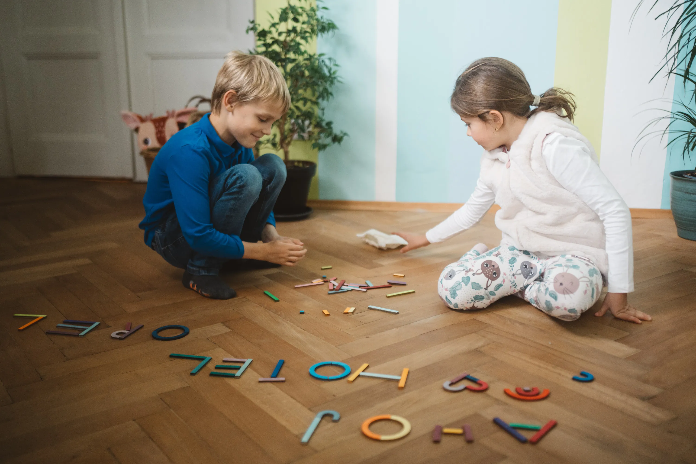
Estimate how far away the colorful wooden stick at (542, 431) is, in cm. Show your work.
Opposite edges: (530, 443), (555, 420)
Real size: about 6.0 cm
Size in the image = sqrt((555 - 530)^2 + (443 - 420)^2) = 34 px
Focal length: about 570 px
Depth = focal length * real size / size in the image = 570 * 6.0 / 34 = 100.6 cm
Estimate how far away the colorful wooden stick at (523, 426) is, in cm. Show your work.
Opposite edges: (509, 425), (541, 428)
Real size: about 5.8 cm
Size in the image = sqrt((541 - 509)^2 + (428 - 425)^2) = 32 px
Depth = focal length * real size / size in the image = 570 * 5.8 / 32 = 103.3 cm
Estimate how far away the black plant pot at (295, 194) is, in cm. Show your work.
Opposite edges: (297, 160), (291, 220)
Real size: about 27.9 cm
Size in the image = sqrt((297 - 291)^2 + (220 - 160)^2) = 60 px
Depth = focal length * real size / size in the image = 570 * 27.9 / 60 = 265.1 cm
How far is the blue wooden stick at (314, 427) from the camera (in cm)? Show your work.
Opposite edges: (300, 441), (339, 414)
Real size: about 8.8 cm
Size in the image = sqrt((339 - 300)^2 + (441 - 414)^2) = 47 px
Depth = focal length * real size / size in the image = 570 * 8.8 / 47 = 106.7 cm
